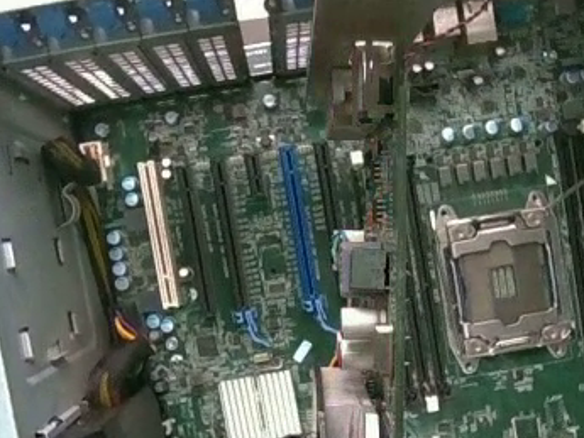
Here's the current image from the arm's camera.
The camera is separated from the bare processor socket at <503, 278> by 398 mm.
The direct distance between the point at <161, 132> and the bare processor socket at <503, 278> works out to 222 mm.
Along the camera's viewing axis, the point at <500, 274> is 398 mm out.
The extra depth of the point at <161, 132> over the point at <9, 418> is 148 mm.
